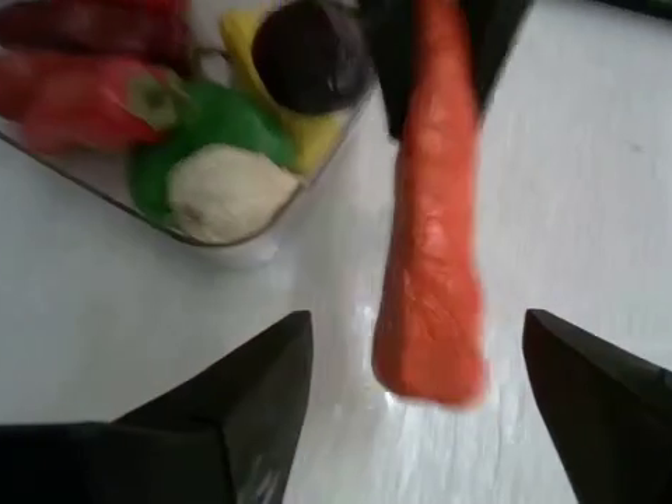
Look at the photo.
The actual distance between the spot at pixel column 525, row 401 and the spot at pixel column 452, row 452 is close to 5.6 cm.
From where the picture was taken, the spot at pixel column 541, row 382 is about 9.3 cm away.
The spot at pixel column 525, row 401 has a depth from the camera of 27.1 cm.
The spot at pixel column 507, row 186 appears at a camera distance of 30.5 cm.
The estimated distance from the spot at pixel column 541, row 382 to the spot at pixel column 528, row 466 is 21.0 cm.
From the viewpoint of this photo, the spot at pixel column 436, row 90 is 11.0 cm away.
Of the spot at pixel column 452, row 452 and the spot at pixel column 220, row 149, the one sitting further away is the spot at pixel column 452, row 452.
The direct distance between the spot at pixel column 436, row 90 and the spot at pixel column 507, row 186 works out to 21.7 cm.
